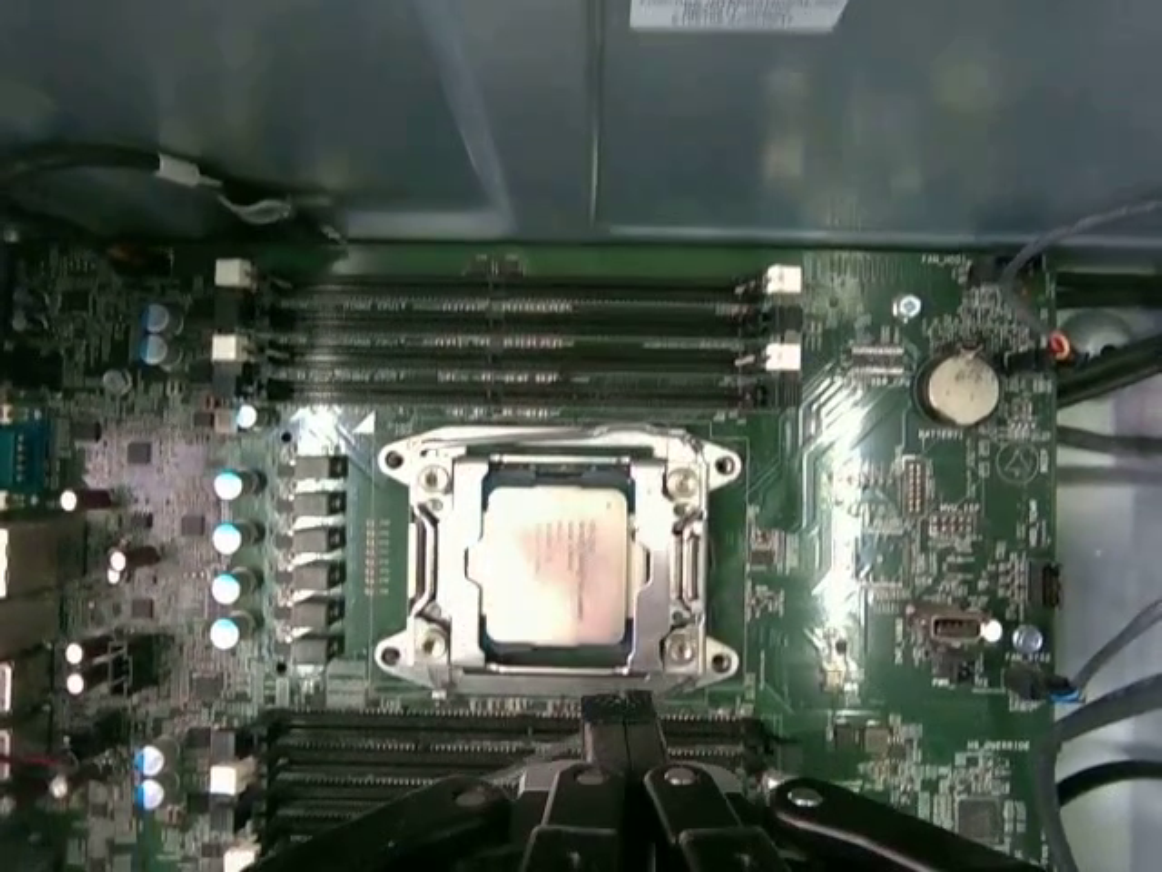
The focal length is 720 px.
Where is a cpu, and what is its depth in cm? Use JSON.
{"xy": [554, 573], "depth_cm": 19.7}
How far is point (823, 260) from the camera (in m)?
0.207
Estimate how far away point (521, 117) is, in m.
0.136
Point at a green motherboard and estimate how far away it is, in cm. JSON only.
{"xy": [890, 547], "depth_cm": 20.5}
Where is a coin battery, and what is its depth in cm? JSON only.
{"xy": [957, 386], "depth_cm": 20.0}
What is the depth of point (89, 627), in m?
0.205
